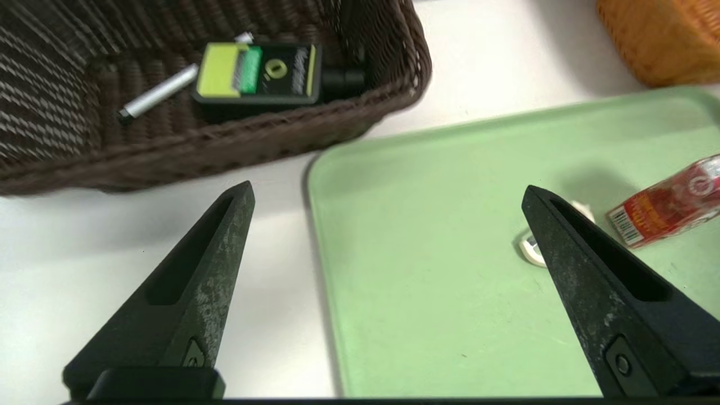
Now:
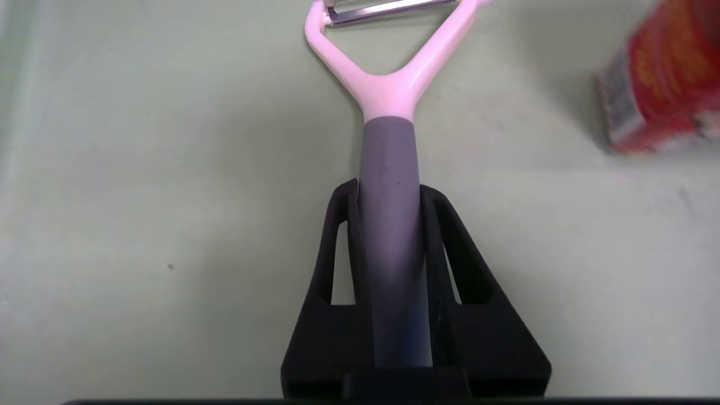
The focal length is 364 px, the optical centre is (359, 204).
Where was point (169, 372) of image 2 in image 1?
out of view
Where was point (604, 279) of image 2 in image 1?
hidden
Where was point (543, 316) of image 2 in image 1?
hidden
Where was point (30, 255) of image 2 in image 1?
[374, 364]
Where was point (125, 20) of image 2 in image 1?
[374, 217]
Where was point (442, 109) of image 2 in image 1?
hidden
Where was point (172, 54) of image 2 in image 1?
[412, 232]
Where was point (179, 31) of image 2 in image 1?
[411, 219]
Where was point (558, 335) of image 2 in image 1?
hidden
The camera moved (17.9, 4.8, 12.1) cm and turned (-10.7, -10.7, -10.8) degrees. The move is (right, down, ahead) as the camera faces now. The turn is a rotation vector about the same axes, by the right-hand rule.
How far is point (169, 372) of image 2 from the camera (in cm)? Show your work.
Match in image 1: out of view, so can't triangulate
Estimated depth: about 13.1 cm
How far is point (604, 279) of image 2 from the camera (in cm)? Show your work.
Match in image 1: hidden, so can't triangulate
Estimated depth: about 11.8 cm
